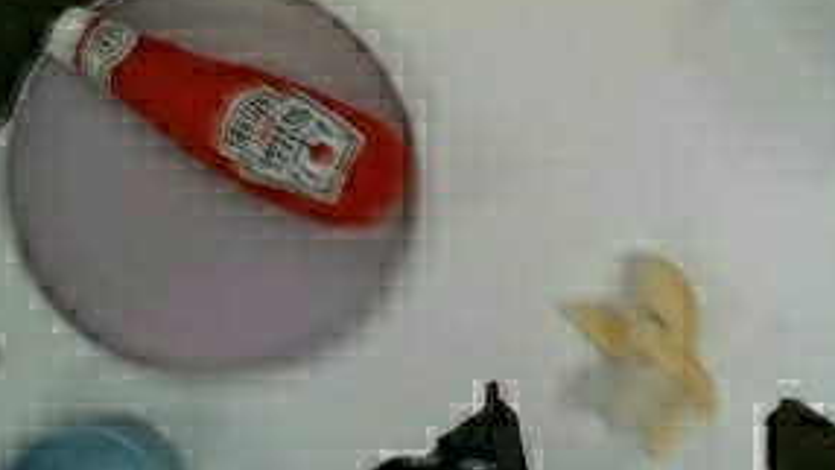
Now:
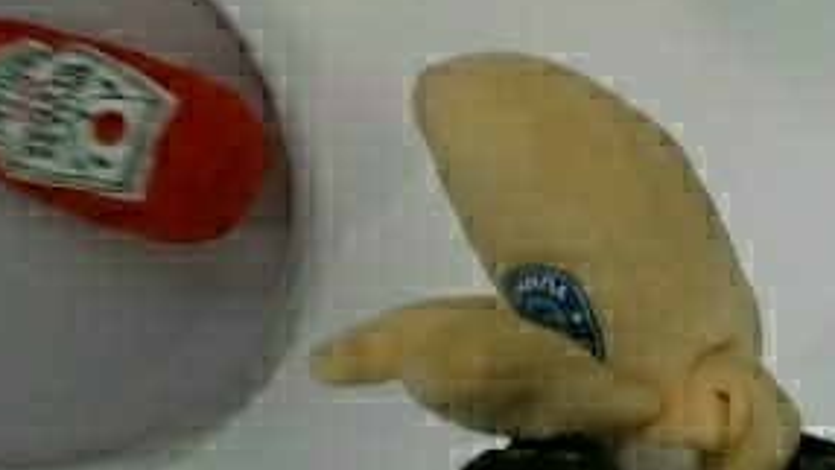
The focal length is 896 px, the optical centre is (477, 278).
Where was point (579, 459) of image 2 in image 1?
on the gripper
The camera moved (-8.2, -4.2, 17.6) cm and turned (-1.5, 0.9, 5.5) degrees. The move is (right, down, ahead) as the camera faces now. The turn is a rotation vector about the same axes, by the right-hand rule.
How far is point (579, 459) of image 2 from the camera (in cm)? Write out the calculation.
Match in image 1: it moves with the camera, so can't triangulate
Depth ≈ 13.5 cm
